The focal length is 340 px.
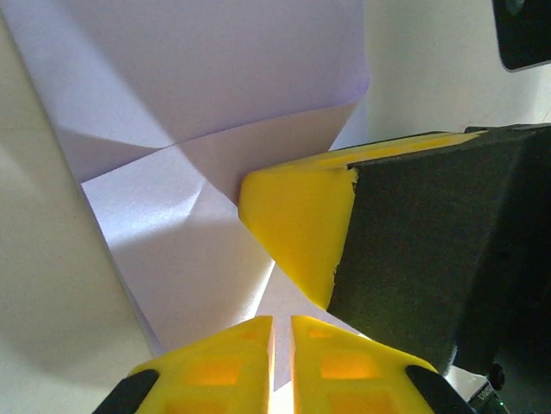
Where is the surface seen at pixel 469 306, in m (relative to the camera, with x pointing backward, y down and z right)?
(-0.073, 0.022, 0.042)

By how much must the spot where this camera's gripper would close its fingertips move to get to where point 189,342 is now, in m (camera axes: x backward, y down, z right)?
(-0.016, 0.009, -0.029)

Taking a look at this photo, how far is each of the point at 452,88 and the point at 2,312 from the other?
18.6 centimetres

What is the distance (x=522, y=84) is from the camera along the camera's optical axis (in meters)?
0.20

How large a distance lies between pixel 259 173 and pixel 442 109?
0.11 meters

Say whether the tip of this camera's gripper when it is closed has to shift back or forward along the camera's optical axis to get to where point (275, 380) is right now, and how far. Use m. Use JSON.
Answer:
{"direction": "forward", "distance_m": 0.047}

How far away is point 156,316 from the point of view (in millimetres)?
99

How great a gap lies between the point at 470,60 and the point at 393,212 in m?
0.14

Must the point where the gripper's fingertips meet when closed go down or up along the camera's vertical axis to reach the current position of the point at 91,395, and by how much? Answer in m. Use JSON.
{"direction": "down", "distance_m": 0.018}

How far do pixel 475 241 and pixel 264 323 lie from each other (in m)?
0.05

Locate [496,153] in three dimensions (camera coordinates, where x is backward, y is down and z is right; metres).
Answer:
(-0.064, -0.010, 0.042)

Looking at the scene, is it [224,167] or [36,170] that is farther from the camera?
[224,167]

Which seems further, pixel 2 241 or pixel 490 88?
pixel 490 88

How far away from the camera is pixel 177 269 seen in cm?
9.9

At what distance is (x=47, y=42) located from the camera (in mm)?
67

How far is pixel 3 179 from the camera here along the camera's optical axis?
69mm

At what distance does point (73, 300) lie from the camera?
8.4cm

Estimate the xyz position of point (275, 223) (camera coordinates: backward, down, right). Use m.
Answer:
(-0.089, 0.005, 0.000)

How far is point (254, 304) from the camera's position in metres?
0.12

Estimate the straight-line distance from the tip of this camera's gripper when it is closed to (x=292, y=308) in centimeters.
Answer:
4.2

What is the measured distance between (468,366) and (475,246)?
0.113 ft

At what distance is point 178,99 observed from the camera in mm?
86

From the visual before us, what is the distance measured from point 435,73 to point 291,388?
0.15 metres

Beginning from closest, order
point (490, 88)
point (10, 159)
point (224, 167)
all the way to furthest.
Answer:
point (10, 159), point (224, 167), point (490, 88)

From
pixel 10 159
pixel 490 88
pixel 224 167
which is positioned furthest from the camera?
pixel 490 88

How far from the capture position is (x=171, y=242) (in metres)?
0.10

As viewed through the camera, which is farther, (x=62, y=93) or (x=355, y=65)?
(x=355, y=65)
